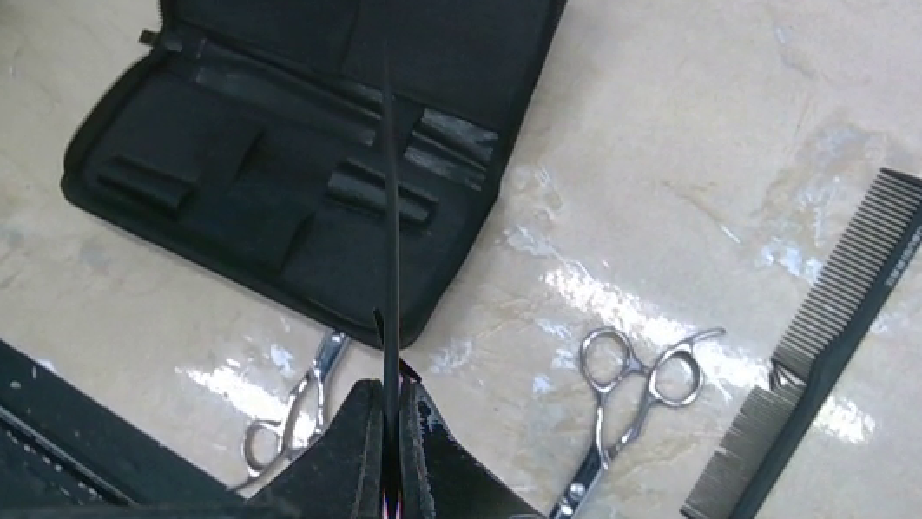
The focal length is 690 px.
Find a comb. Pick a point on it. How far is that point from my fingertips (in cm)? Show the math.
Where the fingertips would meet: at (393, 396), depth ~ 14.9 cm
Comb: at (889, 226), depth ~ 30.0 cm
Ahead = object depth - fingertip depth = 30.0 - 14.9 = 15.1 cm
Right of the fingertips ~ 22.0 cm
Down from the fingertips ~ -5.7 cm
Total distance = sqrt(ahead**2 + right**2 + down**2) = sqrt(15.1**2 + 22.0**2 + (-5.7)**2) = 27.3 cm
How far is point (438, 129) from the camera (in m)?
0.346
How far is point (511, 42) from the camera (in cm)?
33.1
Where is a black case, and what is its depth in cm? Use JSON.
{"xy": [230, 148], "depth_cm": 36.1}
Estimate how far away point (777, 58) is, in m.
0.320
